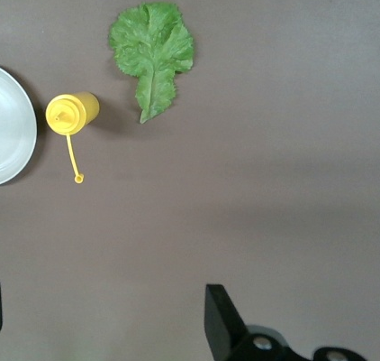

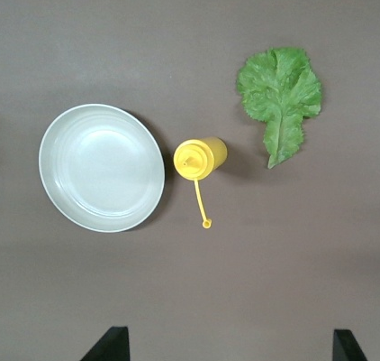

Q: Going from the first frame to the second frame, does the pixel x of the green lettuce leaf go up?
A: yes
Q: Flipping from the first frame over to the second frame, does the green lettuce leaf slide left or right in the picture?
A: right
